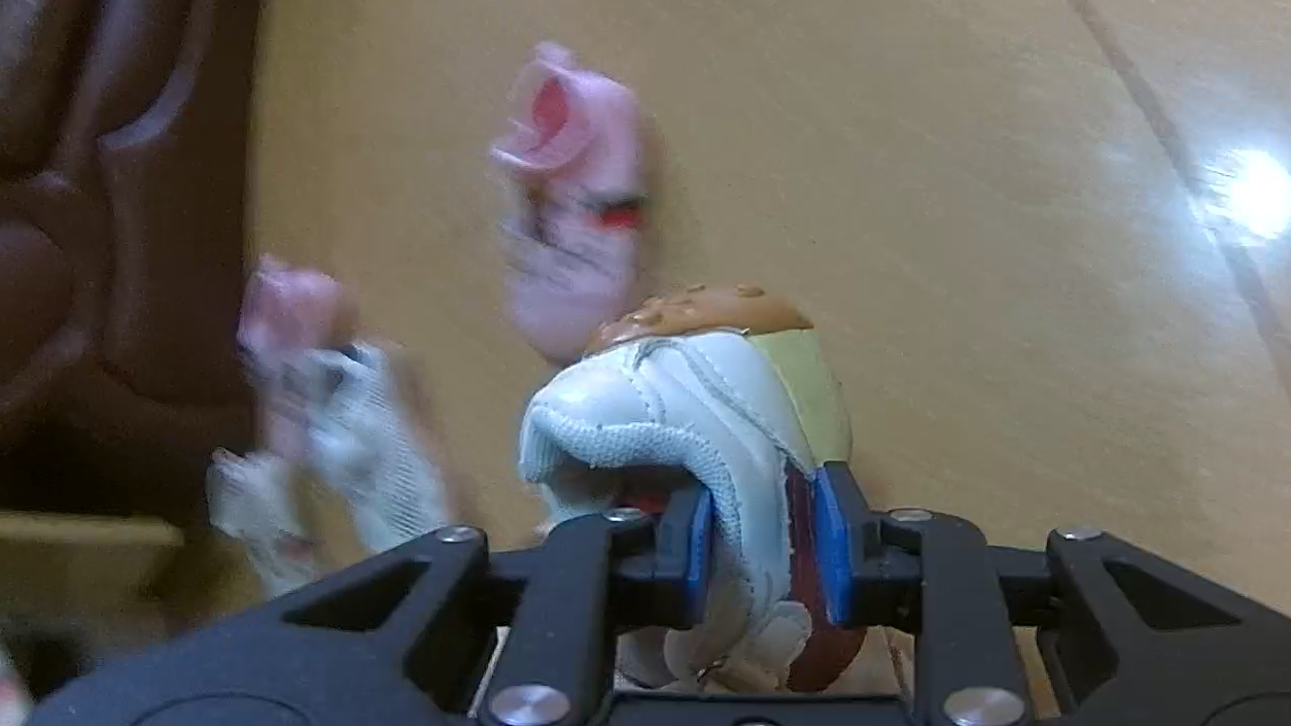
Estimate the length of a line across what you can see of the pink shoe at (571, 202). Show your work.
Actual span ≈ 5.6 cm
Opposite edges: (517, 204), (642, 201)
Span in pixels = √((642 - 517)² + (204 - 201)²) = 125 px
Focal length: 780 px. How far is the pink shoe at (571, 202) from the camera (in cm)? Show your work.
Depth = focal length · actual span / span in pixels = 780 · 5.6 / 125 = 34.9 cm
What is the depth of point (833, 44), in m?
0.321
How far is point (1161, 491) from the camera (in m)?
0.230
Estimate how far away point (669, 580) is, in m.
0.091
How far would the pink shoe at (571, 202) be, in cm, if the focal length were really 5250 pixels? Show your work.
Depth = focal length · actual span / span in pixels = 5250 · 5.6 / 125 = 235.2 cm
